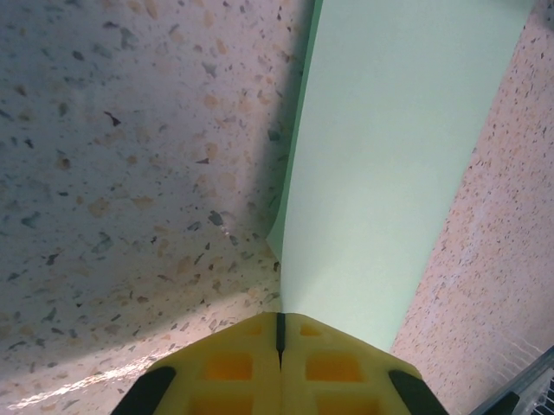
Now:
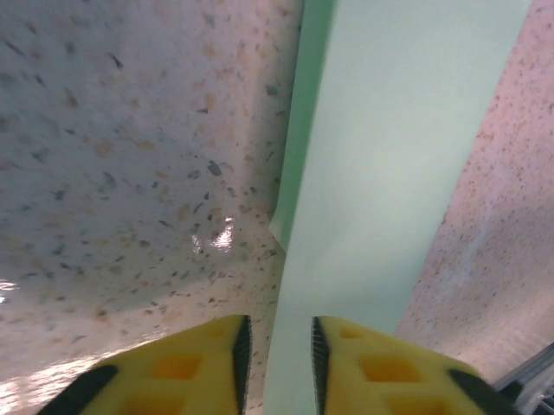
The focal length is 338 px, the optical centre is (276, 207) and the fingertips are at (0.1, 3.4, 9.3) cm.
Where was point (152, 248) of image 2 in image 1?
[151, 303]
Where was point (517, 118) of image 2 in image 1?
[512, 143]
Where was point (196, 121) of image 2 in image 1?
[196, 172]
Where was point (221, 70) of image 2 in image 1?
[222, 119]
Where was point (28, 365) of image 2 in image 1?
out of view
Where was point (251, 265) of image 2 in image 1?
[253, 310]
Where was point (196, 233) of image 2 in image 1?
[197, 284]
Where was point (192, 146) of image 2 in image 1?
[193, 198]
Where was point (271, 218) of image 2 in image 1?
[273, 261]
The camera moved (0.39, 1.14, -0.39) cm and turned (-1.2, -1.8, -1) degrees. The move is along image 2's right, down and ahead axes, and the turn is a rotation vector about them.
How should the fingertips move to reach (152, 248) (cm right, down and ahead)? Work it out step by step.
Match in image 1: (151, 303)
Lens distortion: small
Corrected for the turn = (151, 303) rotated by (1.2, 1.8, 1) degrees = (162, 292)
Parallax in y = 292 - 248 = 44 px
Pixels from centre = 292 - 207 = 85 px
Depth = (focal length * move down - pixels from centre * move ahead) / parallax = (338 * 1.14 - 85 * (-0.39)) / 44 = (385.32 - (-33.15)) / 44 = 418.47 / 44 = 9.5 cm
Right of the camera = (x - centre x) * depth / focal length = (152 - 276) * 9.5 / 338 = -3.5 cm
Down from the camera = (y - centre y) * depth / focal length = (248 - 207) * 9.5 / 338 = 1.2 cm
From the fingertips = (right, down, depth) - fingertips = (-3.5, 1.2, 9.5) - (0.1, 3.4, 9.3) = (-3.6, -2.2, 0.2) cm
Is that point where the fingertips would close? no
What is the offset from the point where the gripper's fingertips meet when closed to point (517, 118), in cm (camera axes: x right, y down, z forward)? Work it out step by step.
Match in image 1: (512, 143)
Lens distortion: small, but the shift is too small to rely on once the turn is undone
Estimated depth ~ 16.5 cm
Right of the camera = (x - centre x) * depth / focal length = (517 - 276) * 16.5 / 338 = 11.8 cm
Down from the camera = (y - centre y) * depth / focal length = (118 - 207) * 16.5 / 338 = -4.3 cm
From the fingertips = (right, down, depth) - fingertips = (11.8, -4.3, 16.5) - (0.1, 3.4, 9.3) = (11.7, -7.7, 7.2) cm
Is that point where the fingertips would close? no
